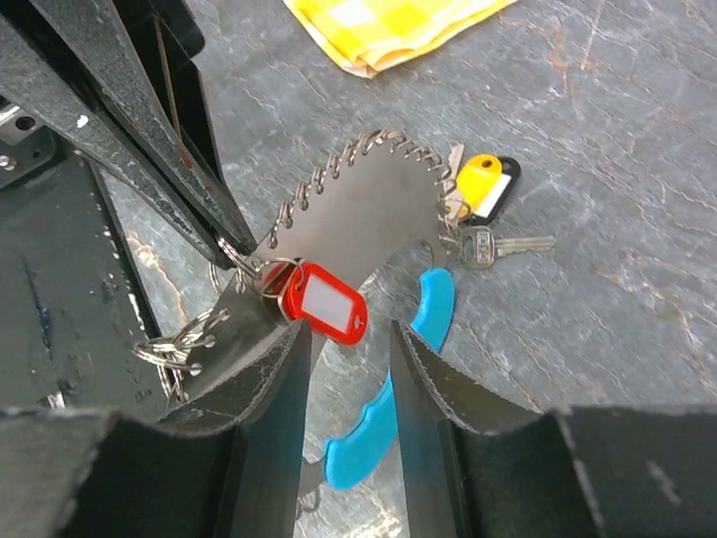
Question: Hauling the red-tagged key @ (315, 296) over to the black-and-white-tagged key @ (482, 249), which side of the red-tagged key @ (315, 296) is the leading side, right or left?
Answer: right

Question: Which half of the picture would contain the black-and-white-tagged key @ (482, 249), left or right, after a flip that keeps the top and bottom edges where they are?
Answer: left

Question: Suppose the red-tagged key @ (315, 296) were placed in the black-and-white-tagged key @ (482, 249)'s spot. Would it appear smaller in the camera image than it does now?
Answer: yes

